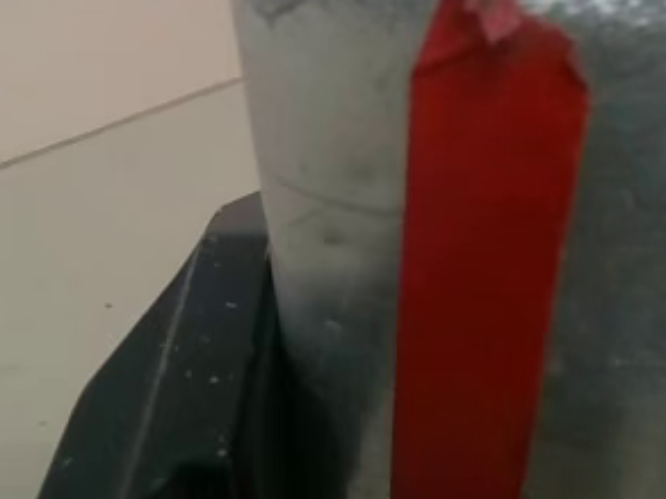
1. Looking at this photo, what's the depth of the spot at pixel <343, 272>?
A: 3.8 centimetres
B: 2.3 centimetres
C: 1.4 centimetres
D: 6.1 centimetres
D
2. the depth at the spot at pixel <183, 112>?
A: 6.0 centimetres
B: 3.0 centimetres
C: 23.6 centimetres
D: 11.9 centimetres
C
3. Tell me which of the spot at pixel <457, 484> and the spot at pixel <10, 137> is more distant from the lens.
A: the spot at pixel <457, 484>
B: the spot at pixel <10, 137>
B
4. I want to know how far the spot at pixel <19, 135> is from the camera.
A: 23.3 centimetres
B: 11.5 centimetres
A
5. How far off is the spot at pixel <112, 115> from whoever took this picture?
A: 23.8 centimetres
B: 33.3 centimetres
A
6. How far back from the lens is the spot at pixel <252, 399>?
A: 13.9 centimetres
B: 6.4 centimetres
B
